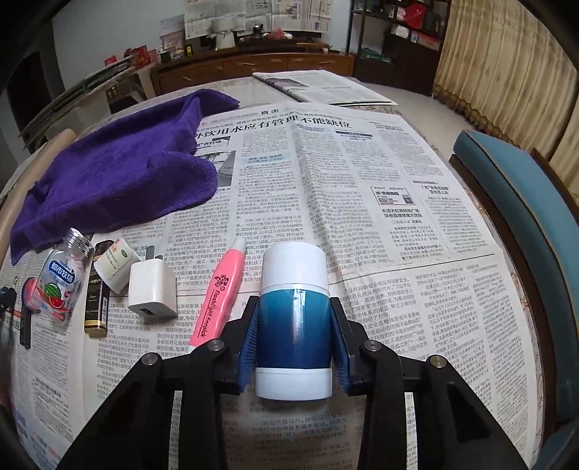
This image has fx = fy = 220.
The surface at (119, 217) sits 0.15 m from the camera.
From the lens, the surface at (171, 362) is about 0.07 m away.
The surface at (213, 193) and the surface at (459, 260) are 0.21 m apart.
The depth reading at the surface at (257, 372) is 0.09 m.
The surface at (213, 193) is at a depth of 0.18 m.
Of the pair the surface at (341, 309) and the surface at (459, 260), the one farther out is the surface at (459, 260).
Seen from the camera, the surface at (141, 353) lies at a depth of 0.11 m.
